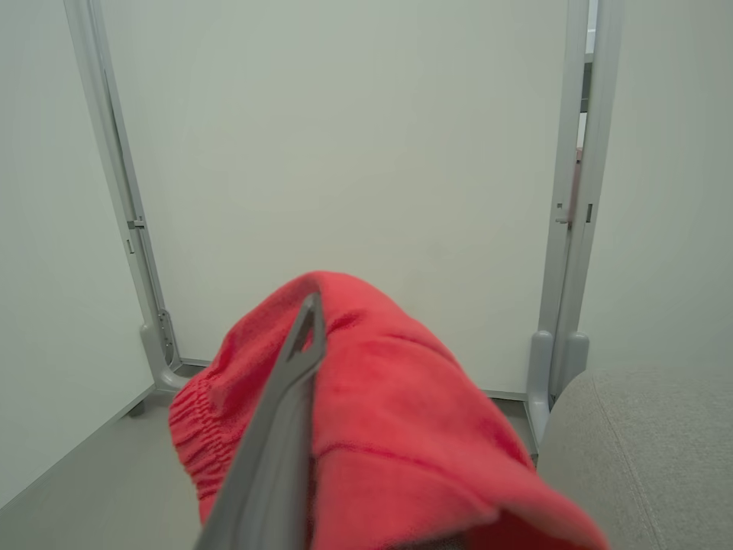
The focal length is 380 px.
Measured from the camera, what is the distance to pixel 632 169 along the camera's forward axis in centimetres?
71.1

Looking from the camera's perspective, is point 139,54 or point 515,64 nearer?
point 515,64

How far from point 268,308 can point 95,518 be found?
0.870 metres

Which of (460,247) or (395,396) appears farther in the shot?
(460,247)

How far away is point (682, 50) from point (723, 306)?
1.511 feet

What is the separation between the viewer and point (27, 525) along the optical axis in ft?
2.089

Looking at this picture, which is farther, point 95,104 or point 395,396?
point 95,104

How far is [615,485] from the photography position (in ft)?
1.219

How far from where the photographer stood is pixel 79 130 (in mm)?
702

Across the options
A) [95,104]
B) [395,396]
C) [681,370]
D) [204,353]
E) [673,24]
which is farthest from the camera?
[204,353]

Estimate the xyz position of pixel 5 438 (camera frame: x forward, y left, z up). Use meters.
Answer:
(0.573, 0.642, -0.296)

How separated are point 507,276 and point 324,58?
0.580m

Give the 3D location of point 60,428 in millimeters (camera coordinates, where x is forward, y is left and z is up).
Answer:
(674, 618, -315)

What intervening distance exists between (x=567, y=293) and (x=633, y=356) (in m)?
0.182

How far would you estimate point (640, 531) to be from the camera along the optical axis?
321mm

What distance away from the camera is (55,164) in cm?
65.4

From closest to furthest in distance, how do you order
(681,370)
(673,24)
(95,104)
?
(681,370) → (673,24) → (95,104)

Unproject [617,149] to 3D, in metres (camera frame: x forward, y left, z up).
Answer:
(0.706, -0.441, 0.222)

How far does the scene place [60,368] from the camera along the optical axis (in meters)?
0.675

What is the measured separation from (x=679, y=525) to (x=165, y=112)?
106.4 cm

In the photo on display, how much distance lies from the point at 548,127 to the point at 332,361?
773mm

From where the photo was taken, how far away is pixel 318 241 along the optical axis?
86.6 cm

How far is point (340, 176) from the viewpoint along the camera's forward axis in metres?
0.810
